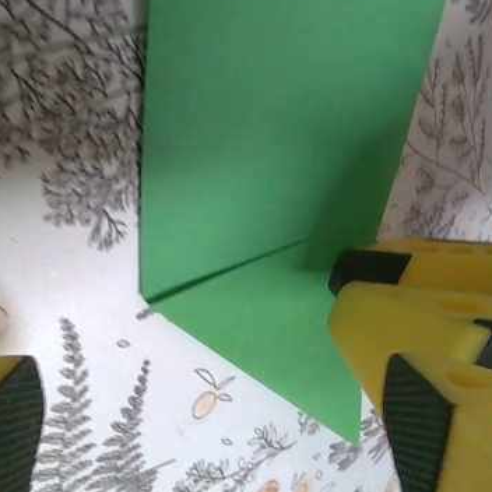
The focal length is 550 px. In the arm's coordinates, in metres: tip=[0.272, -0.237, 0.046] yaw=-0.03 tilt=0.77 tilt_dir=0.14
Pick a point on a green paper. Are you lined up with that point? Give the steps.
Green paper: at (270, 324)
Where the gripper would land if lowered vertically: (106, 307)
Gap right in the image ≈ 0.055 m
Gap up in the image ≈ -0.030 m
Image right, in the arm's axes = (cos(yaw), sin(yaw)) = (cos(-0.03), sin(-0.03)) = (1.000, -0.030)
Image up, in the arm's axes = (-sin(yaw), cos(yaw)) = (0.030, 1.000)
Move = gap right * image right + gap up * image up = 0.055 * (1.000, -0.030) + (-0.030) * (0.030, 1.000) = (0.054, -0.032) m
Goal = tip + move = (0.272, -0.237) + (0.054, -0.032) = (0.326, -0.269) m
Distance to move = sqrt(0.054^2 + (-0.032)^2) = 0.063 m
Lined up (within 0.02 m)? 0.063 >= 0.02, so no
